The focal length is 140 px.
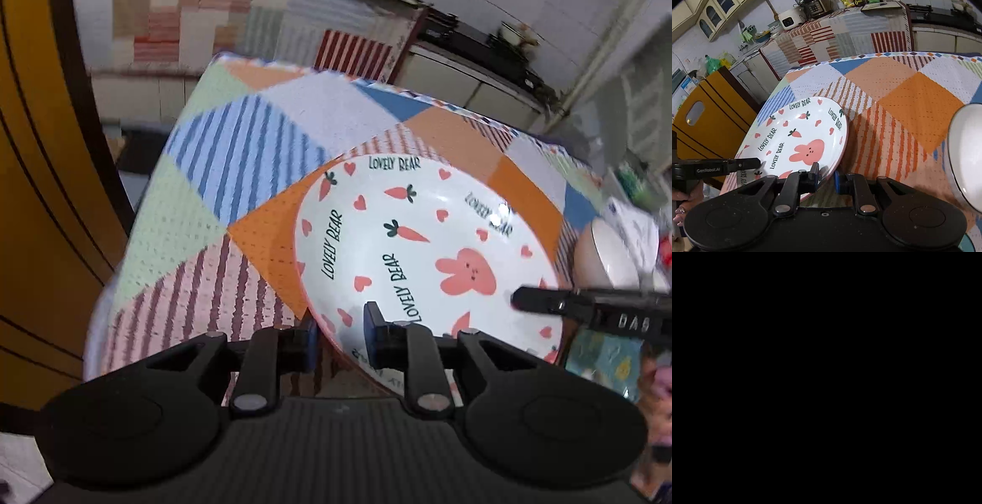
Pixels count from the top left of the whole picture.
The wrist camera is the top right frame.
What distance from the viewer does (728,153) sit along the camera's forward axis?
46.6cm

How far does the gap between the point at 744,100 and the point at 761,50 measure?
3.556 ft

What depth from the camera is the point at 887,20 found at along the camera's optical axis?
0.667 metres

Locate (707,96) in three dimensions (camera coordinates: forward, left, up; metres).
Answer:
(0.383, 0.432, 0.138)

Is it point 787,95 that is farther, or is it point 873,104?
point 787,95

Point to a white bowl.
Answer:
(964, 151)

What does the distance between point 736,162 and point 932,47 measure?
1.235 m

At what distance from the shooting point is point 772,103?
14.83 inches

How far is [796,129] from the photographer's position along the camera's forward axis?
23.0 centimetres

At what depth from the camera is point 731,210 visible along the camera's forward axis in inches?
1.85

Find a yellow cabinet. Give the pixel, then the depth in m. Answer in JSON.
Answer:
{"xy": [707, 120], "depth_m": 0.394}

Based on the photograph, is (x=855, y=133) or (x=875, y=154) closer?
(x=875, y=154)

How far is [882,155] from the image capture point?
0.179 metres

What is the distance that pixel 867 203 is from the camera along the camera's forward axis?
6.1cm

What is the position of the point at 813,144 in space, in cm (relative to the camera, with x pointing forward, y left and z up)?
(19.6, 1.6, -1.3)

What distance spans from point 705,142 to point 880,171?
0.552 metres

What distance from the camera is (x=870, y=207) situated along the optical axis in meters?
0.058

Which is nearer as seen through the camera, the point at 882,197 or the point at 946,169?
the point at 882,197

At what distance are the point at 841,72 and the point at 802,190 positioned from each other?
0.301 m
